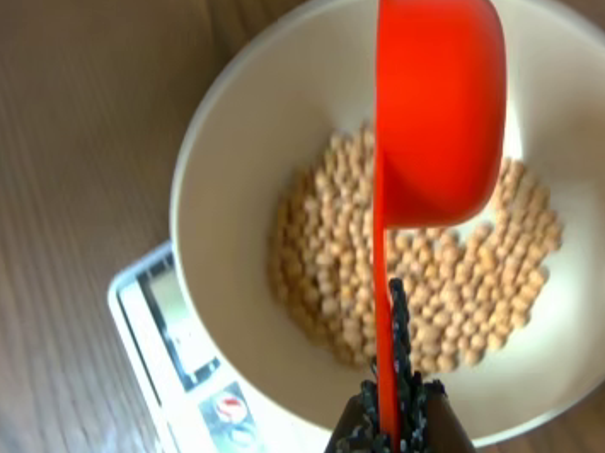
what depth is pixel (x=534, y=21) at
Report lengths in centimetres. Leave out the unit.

19.3

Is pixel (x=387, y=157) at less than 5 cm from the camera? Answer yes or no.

No.

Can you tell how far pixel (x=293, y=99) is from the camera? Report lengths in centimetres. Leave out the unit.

23.1

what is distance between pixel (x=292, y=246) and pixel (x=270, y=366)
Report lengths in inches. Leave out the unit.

2.6

